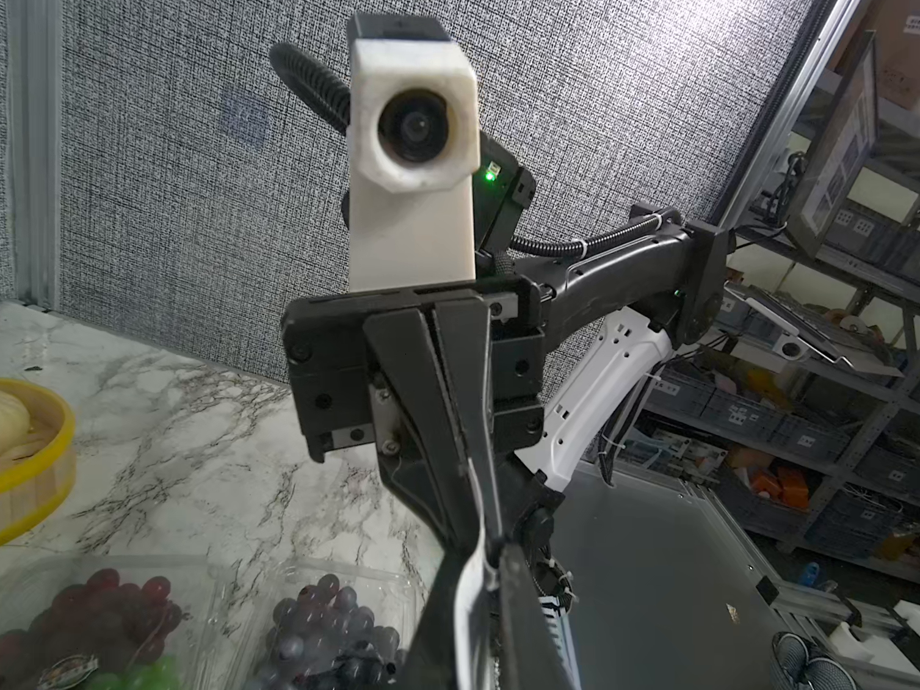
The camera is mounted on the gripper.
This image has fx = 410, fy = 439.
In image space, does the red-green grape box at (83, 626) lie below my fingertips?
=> Yes.
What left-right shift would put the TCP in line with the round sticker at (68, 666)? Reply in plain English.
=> Best guess: 0.234 m to the left.
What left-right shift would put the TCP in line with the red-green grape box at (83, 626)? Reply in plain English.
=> Best guess: 0.245 m to the left.
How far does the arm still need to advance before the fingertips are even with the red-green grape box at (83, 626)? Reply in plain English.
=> 0.089 m ahead.
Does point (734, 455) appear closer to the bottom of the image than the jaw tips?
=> No.
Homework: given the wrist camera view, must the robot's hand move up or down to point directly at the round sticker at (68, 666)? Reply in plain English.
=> Move down in the image.
